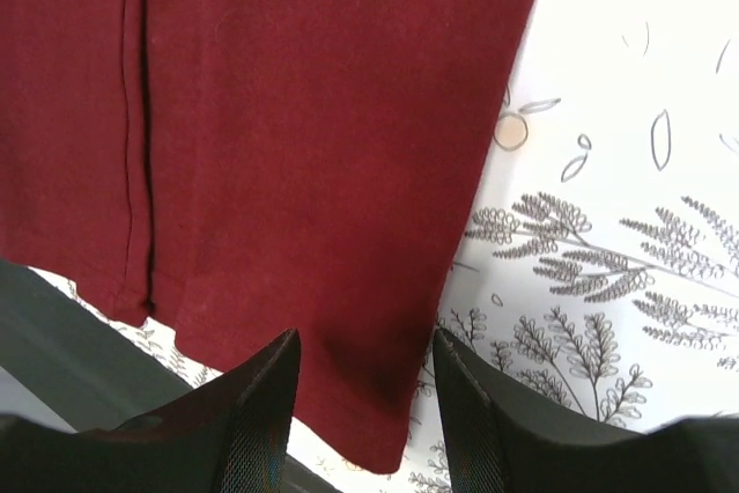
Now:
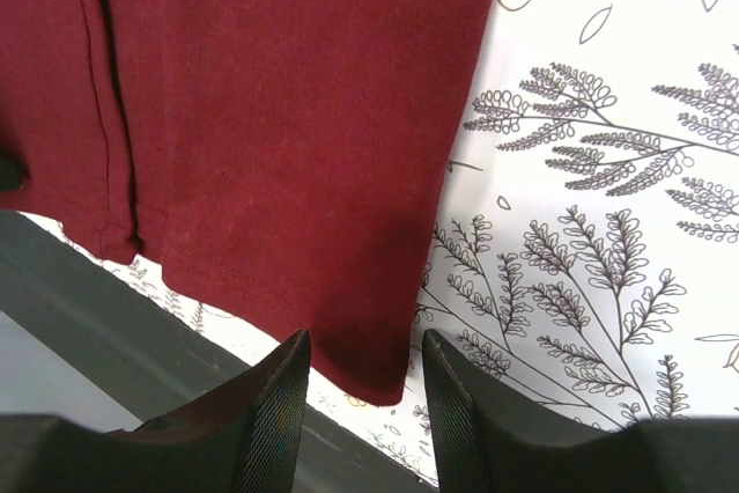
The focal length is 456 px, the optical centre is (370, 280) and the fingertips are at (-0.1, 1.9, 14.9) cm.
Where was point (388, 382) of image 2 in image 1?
[386, 448]
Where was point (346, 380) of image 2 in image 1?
[345, 442]
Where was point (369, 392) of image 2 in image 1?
[367, 457]
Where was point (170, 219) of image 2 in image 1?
[187, 290]
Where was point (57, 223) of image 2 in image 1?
[68, 282]
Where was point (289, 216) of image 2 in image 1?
[303, 297]
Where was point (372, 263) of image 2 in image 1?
[378, 342]
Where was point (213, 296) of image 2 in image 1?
[223, 363]
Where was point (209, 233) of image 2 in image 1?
[225, 305]
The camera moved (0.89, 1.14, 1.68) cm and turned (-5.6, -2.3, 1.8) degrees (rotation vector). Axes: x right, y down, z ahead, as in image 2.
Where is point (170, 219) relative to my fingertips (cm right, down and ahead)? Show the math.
Match in image 1: (187, 290)
Lens distortion: small
With the camera's turn undone = (187, 290) rotated by (5.6, 2.3, -1.8) degrees = (207, 251)
Parallax in x = 207 - 170 = 37 px
Pixels from centre = 207 - 370 = -163 px
Depth = (focal length * move right - pixels from centre * move ahead) / parallax = (456 * 0.89 - (-163) * 1.68) / 37 = (405.84 - (-273.84)) / 37 = 679.68 / 37 = 18.4 cm
Right of the camera = (x - centre x) * depth / focal length = (170 - 370) * 18.4 / 456 = -8.1 cm
Down from the camera = (y - centre y) * depth / focal length = (219 - 280) * 18.4 / 456 = -2.5 cm
Offset = (right, down, depth) - fingertips = (-8.1, -2.5, 18.4) - (-0.1, 1.9, 14.9) = (-8.0, -4.4, 3.5) cm
Between the fingers? no
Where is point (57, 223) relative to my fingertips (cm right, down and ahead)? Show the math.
Match in image 1: (68, 282)
Lens distortion: small
With the camera's turn undone = (68, 282) rotated by (5.6, 2.3, -1.8) degrees = (92, 247)
Parallax in x = 92 - 57 = 35 px
Pixels from centre = 92 - 370 = -278 px
Depth = (focal length * move right - pixels from centre * move ahead) / parallax = (456 * 0.89 - (-278) * 1.68) / 35 = (405.84 - (-467.04)) / 35 = 872.88 / 35 = 24.9 cm
Right of the camera ≈ -17.4 cm
Down from the camera ≈ -3.1 cm
Offset = (right, down, depth) - fingertips = (-17.4, -3.1, 24.9) - (-0.1, 1.9, 14.9) = (-17.3, -5.0, 10.0) cm
Between the fingers? no
